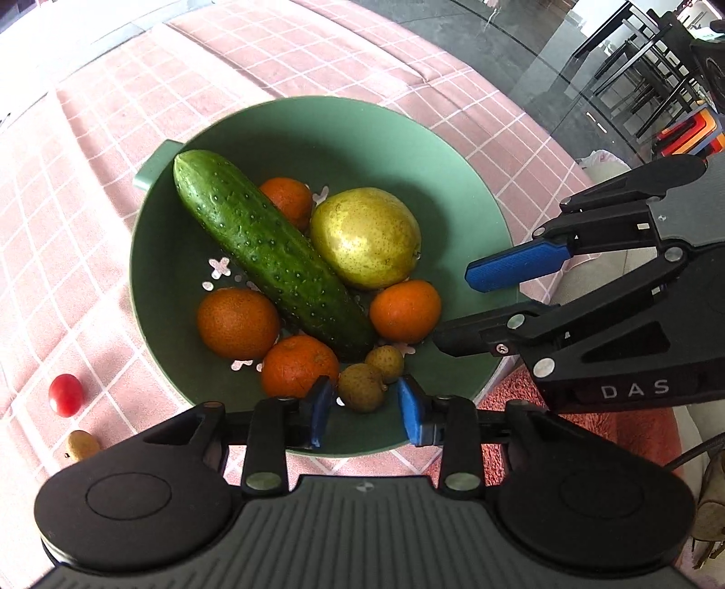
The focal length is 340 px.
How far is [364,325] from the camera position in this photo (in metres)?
0.201

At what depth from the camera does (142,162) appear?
0.226m

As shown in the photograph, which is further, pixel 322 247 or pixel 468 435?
pixel 322 247

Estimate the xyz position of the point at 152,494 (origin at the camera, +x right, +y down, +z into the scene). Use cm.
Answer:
(-4.0, 3.6, 4.7)

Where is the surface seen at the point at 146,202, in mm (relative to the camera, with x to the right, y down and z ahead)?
(-106, -49, 135)

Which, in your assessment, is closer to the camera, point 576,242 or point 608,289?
point 608,289

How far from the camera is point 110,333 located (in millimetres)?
184

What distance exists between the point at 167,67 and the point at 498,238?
1.263ft

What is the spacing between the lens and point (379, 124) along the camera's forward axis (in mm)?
195

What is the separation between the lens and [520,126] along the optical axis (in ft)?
1.159

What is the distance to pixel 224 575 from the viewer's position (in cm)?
3.4

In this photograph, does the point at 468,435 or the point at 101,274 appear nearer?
the point at 468,435

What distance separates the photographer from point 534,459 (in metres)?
0.061

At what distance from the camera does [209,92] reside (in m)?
0.263

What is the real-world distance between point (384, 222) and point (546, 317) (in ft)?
0.353

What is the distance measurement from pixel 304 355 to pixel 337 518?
0.427ft

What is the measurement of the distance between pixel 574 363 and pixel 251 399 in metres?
0.142

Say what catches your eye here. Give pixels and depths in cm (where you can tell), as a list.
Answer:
- yellow-green pear [367, 238]: 18.1 cm
- red cherry tomato [66, 394]
- small brown fruit [82, 445]
- cucumber [268, 252]: 16.5 cm
- green colander bowl [317, 132]: 19.9 cm
